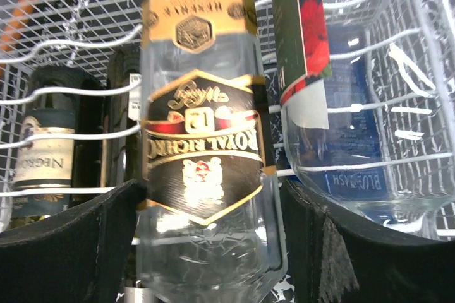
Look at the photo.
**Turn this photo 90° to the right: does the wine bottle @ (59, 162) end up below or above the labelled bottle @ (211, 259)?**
above

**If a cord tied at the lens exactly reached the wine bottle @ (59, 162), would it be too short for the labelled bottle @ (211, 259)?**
no

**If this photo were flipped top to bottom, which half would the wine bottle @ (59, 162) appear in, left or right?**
left

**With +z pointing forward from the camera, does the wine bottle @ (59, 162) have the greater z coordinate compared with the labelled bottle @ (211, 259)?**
yes

